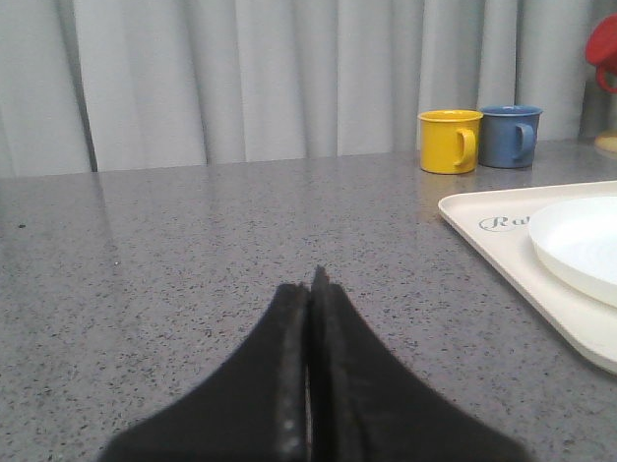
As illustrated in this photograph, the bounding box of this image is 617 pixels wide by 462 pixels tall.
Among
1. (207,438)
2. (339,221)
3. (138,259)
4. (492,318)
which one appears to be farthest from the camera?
(339,221)

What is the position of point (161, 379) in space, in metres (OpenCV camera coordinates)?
(-0.077, 0.078, 0.259)

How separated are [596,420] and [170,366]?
20.9cm

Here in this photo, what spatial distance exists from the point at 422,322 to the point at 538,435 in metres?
0.09

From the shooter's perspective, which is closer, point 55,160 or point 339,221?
point 339,221

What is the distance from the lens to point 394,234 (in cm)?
42.0

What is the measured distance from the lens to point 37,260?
41.2cm

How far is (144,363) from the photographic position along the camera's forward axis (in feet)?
0.90

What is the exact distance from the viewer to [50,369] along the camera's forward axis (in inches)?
10.77

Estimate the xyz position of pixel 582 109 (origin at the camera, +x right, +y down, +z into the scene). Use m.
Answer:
(0.411, -0.183, 0.721)

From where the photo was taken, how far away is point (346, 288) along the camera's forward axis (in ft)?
1.11

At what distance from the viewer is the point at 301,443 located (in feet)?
0.21

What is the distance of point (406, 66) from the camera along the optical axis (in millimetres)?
682

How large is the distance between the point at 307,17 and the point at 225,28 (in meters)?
0.11

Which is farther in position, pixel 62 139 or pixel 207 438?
pixel 62 139

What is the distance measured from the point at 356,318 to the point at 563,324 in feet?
0.69

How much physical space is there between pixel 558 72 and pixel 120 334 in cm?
68.0

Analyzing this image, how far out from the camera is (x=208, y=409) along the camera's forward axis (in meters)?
0.07

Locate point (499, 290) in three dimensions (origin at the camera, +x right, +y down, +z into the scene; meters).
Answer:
(0.127, 0.039, 0.324)

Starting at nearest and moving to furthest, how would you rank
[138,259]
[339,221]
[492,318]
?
[492,318]
[138,259]
[339,221]

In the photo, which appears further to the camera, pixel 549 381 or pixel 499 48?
pixel 499 48

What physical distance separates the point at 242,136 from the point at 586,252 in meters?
0.47

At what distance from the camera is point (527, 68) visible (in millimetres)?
705
